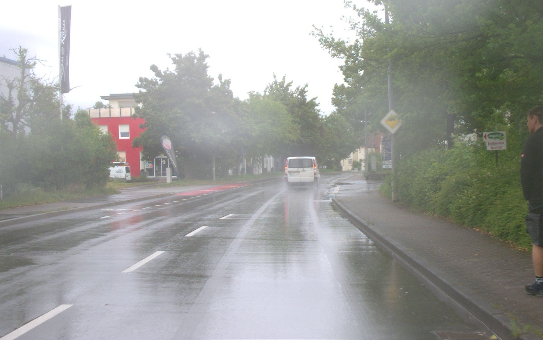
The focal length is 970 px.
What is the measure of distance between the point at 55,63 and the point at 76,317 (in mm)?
27431

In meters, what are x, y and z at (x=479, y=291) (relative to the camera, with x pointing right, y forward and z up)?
(2.21, 10.24, -1.31)

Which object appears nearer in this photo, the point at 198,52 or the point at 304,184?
the point at 304,184

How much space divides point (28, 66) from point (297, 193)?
21640mm

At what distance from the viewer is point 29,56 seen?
114ft

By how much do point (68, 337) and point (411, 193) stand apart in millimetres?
21080

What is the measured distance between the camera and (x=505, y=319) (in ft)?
28.3

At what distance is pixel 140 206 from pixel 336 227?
6434 mm

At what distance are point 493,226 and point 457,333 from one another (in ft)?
31.6

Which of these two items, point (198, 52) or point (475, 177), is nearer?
point (475, 177)

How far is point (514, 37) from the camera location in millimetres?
19531

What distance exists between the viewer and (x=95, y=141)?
3805 centimetres

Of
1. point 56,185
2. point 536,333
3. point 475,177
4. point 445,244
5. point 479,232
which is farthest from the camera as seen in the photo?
point 56,185

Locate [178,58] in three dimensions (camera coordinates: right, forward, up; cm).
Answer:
(-649, 6916, 766)

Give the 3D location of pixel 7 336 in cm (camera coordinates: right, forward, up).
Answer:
(-224, 829, -144)

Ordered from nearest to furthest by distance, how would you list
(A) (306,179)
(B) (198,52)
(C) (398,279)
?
(C) (398,279), (A) (306,179), (B) (198,52)

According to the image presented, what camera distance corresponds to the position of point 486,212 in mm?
19012

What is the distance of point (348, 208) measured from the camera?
30.6 meters

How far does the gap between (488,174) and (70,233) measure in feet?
67.5

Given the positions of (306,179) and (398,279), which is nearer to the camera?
(398,279)

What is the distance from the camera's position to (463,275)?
460 inches

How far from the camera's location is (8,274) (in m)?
28.8

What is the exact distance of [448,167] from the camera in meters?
24.4
